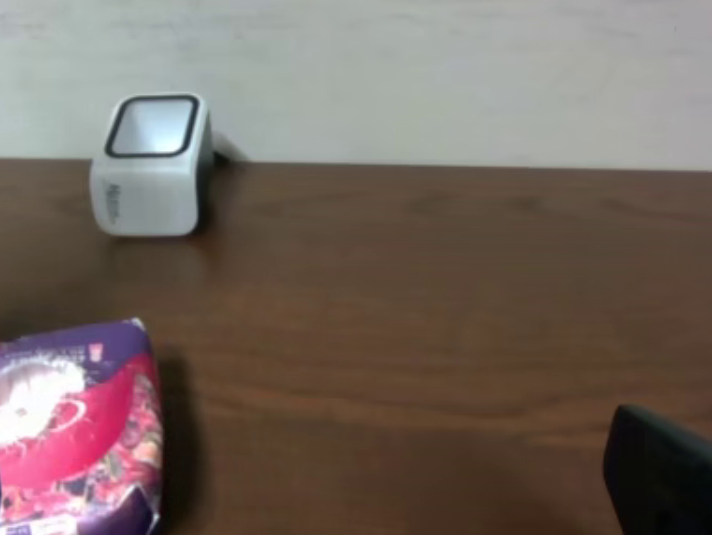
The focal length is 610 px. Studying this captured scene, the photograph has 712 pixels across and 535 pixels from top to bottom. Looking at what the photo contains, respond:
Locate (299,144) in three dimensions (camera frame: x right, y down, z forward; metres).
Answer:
(-0.057, -0.122, 0.598)

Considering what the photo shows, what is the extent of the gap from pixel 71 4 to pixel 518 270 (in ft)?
1.53

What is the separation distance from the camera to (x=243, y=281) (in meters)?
0.43

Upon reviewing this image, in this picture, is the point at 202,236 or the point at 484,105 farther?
the point at 484,105

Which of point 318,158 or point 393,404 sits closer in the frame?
point 393,404

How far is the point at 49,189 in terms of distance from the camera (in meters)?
0.56

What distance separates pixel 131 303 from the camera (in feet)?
1.33

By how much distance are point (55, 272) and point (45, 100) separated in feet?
0.82

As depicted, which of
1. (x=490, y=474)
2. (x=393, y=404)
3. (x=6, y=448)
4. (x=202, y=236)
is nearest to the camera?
(x=6, y=448)

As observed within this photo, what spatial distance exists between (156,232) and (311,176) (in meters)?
0.17

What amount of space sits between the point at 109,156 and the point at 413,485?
13.36 inches

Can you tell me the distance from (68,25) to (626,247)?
0.53 metres

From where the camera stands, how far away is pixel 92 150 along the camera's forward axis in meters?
0.62

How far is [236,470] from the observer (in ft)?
0.97

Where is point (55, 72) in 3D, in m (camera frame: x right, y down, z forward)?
(-0.303, -0.197, 0.575)

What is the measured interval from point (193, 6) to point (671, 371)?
1.546 ft

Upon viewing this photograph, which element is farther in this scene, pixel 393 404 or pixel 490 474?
pixel 393 404

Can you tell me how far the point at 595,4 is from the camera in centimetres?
51.5

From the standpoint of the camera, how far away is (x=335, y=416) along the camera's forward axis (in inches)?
12.86

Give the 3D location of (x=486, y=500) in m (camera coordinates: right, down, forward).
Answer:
(0.058, 0.106, 0.286)

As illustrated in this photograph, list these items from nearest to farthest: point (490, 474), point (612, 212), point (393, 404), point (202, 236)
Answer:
point (490, 474), point (393, 404), point (202, 236), point (612, 212)

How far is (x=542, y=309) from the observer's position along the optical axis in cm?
41.0

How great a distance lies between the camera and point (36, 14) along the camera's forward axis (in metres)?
0.55
